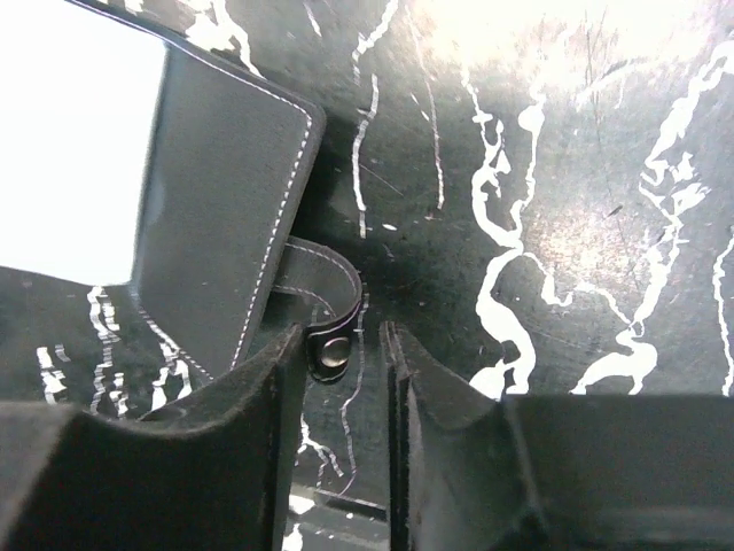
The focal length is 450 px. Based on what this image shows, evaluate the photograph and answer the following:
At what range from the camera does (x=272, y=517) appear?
9.4 centimetres

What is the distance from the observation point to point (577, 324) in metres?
0.159

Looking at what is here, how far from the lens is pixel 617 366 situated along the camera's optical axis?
161mm

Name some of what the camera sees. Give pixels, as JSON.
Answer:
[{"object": "bright white card", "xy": [68, 138]}]

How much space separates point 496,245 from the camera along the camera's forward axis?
0.155m

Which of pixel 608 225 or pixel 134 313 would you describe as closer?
pixel 608 225

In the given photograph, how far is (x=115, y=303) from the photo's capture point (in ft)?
0.667

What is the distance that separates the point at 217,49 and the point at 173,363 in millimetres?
135

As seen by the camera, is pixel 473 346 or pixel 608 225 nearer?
pixel 608 225

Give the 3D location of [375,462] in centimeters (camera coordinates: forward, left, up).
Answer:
(20.2, -0.3, -8.2)

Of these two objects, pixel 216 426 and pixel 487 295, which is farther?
pixel 487 295

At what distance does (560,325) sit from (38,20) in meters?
0.208

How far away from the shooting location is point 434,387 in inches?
3.51

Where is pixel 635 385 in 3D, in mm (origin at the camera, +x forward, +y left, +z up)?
(162, -97, -38)

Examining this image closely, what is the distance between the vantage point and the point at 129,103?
14.9cm

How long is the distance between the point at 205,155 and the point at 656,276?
152 mm

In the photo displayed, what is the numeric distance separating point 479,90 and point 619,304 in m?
0.086

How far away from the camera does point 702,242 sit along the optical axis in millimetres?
140
